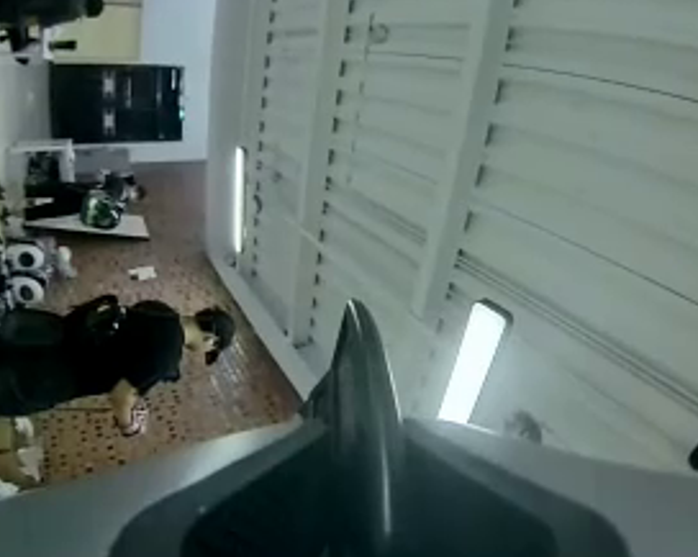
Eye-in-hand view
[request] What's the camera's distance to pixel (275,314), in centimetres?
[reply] about 479.4 cm
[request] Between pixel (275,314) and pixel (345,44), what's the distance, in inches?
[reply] about 125.5 in
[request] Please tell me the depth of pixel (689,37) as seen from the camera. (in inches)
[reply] about 41.9 in
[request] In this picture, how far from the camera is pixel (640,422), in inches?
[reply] about 61.3 in
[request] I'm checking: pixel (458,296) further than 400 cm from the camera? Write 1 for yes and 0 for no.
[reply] 0
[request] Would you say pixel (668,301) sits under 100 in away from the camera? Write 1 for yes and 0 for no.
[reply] 1
